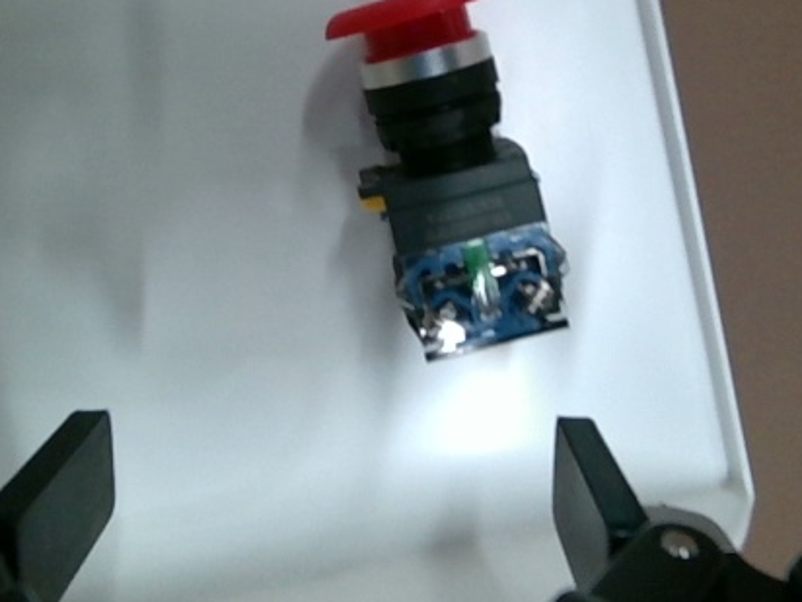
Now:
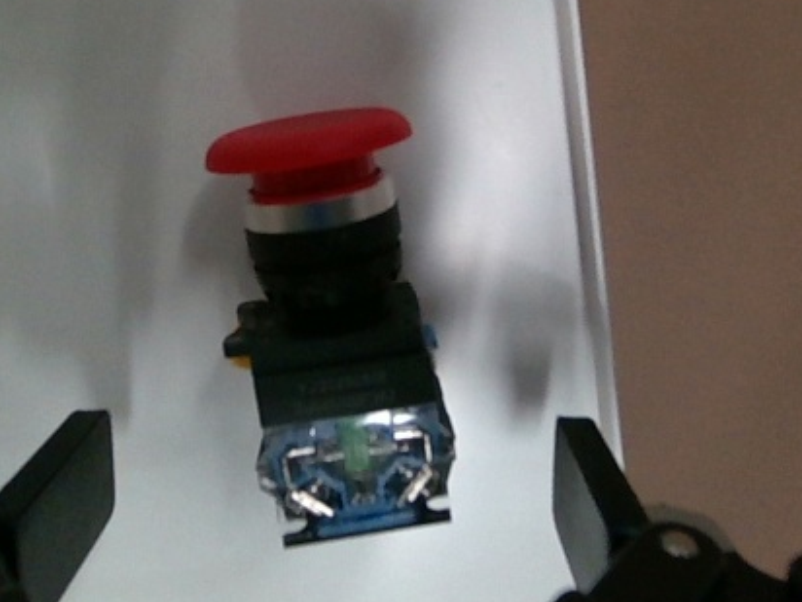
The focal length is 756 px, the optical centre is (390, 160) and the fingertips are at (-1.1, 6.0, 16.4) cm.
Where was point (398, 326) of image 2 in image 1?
[506, 161]
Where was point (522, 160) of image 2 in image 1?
[598, 18]
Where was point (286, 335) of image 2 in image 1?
[410, 176]
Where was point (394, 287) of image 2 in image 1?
[498, 138]
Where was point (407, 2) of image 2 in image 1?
out of view
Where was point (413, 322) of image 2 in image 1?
[519, 156]
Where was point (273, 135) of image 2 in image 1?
[381, 4]
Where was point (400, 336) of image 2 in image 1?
[508, 168]
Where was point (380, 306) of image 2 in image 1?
[489, 146]
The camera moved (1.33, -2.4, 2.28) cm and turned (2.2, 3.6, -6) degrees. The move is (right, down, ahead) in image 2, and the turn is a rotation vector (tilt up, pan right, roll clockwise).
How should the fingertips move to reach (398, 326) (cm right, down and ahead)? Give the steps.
Match in image 1: (506, 161)
Lens distortion: small
Corrected for the turn = (506, 161) rotated by (-2.2, -3.6, 6) degrees = (456, 199)
Shift in y = 199 − 326 = -127 px
Pixels from centre = 199 − 160 = 39 px
Depth = (focal length × move down − pixels from centre × move ahead) ÷ shift = (756 × (-2.4) − 39 × 2.28) ÷ (-127) = (-1814.4 − 88.92) ÷ (-127) = -1903.32 ÷ (-127) = 15.0 cm
Right of the camera = (x − centre x) × depth ÷ focal length = (398 − 390) × 15.0 ÷ 756 = 0.2 cm
Down from the camera = (y − centre y) × depth ÷ focal length = (326 − 160) × 15.0 ÷ 756 = 3.3 cm
From the fingertips = (right, down, depth) − fingertips = (0.2, 3.3, 15.0) − (-1.1, 6.0, 16.4) = (1.3, -2.7, -1.4) cm
Would closing now pinch that exact spot? no
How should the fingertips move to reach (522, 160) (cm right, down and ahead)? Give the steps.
Match in image 1: (598, 18)
Lens distortion: small
Corrected for the turn = (598, 18) rotated by (-2.2, -3.6, 6) degrees = (559, 69)
Shift in y = 69 − 160 = -91 px
Pixels from centre = 69 − 160 = -91 px
Depth = (focal length × move down − pixels from centre × move ahead) ÷ shift = (756 × (-2.4) − (-91) × 2.28) ÷ (-91) = (-1814.4 − (-207.48)) ÷ (-91) = -1606.92 ÷ (-91) = 17.7 cm
Right of the camera = (x − centre x) × depth ÷ focal length = (522 − 390) × 17.7 ÷ 756 = 3.1 cm
Down from the camera = (y − centre y) × depth ÷ focal length = (160 − 160) × 17.7 ÷ 756 = 0.0 cm
From the fingertips = (right, down, depth) − fingertips = (3.1, 0.0, 17.7) − (-1.1, 6.0, 16.4) = (4.2, -6.0, 1.3) cm
Would closing now pinch that exact spot? no
